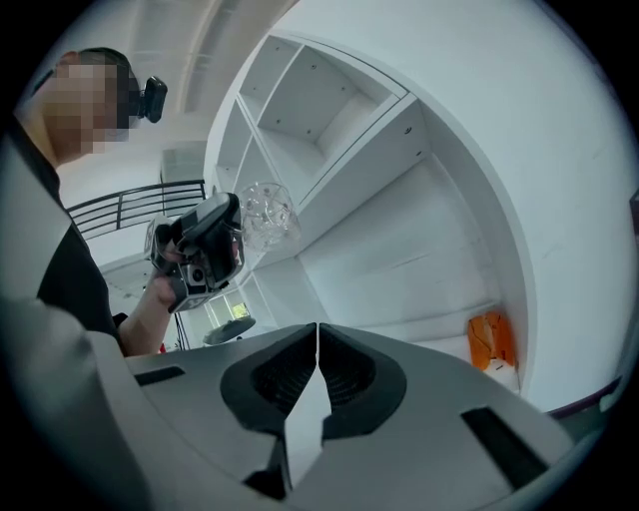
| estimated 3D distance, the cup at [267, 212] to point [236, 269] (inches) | 3.9 |
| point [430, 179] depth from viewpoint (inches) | 12.5 |
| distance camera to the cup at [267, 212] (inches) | 7.9 |
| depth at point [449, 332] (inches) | 13.3 |
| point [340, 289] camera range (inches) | 24.7 |
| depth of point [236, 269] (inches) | 8.3 |
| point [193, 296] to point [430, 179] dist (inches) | 21.5 |
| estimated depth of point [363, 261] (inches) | 20.6 |
